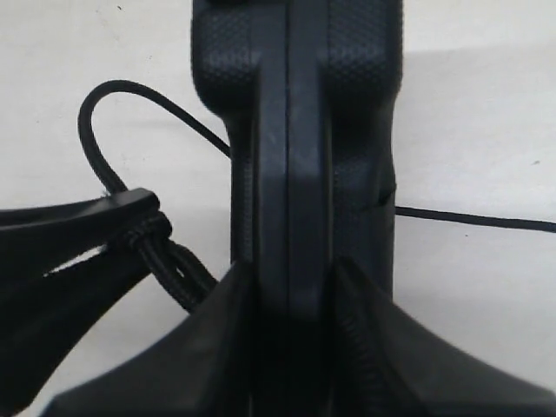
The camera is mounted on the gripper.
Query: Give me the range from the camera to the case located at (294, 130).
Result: 0.107 metres
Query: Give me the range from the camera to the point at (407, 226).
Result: 0.311 metres
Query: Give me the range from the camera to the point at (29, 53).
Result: 0.410 metres
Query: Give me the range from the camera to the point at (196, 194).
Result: 0.354 metres
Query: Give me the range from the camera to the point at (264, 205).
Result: 0.106 metres
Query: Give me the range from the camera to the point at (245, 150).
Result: 0.131 metres
